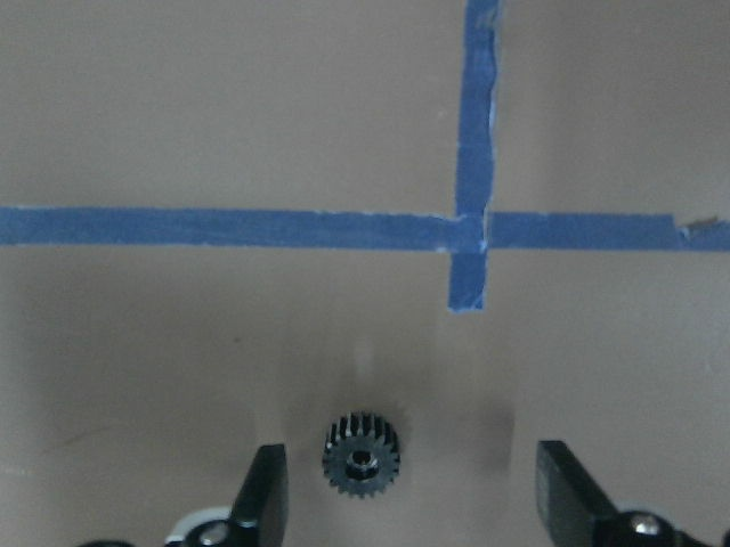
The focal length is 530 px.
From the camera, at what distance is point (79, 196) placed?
138 millimetres

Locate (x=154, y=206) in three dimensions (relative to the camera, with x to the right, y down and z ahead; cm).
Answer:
(-5.6, -1.8, 13.8)

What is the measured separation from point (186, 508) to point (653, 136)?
168 millimetres

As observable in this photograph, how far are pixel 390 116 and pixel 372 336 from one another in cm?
5.9

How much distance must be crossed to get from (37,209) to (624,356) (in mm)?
165

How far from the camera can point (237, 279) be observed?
5.64 inches

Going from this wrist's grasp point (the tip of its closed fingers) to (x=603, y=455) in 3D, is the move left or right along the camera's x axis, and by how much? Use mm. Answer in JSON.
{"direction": "right", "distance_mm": 58}

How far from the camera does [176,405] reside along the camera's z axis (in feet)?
0.50

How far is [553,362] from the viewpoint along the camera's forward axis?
15.0cm

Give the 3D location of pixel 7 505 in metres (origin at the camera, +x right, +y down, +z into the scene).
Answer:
(-0.108, 0.069, 0.158)

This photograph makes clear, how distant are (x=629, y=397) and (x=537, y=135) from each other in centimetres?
8.0

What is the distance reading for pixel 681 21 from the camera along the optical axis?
0.13 metres

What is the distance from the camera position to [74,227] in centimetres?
13.9

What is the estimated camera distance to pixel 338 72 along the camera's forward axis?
0.13 meters

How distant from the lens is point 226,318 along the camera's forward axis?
146mm

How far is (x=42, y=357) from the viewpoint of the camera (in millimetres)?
147

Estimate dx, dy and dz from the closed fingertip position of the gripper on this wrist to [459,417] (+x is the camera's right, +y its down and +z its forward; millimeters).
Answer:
(14, -16, -7)

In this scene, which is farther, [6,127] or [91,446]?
[91,446]

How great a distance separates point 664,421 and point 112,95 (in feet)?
0.58

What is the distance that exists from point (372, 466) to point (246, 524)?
0.148ft

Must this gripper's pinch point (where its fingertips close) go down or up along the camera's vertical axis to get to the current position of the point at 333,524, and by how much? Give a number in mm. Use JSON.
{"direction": "down", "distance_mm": 18}

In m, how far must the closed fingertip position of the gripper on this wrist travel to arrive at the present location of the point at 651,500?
0.07

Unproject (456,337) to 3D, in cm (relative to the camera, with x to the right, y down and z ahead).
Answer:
(2.5, 1.7, 14.8)
